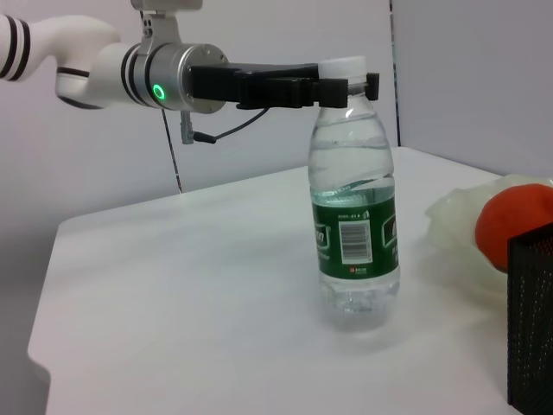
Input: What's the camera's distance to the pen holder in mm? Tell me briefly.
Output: From the viewpoint of this photo, the pen holder is 267mm away.
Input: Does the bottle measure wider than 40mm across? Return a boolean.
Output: True
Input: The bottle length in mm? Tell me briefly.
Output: The true length of the bottle, not its pixel size, is 212mm.
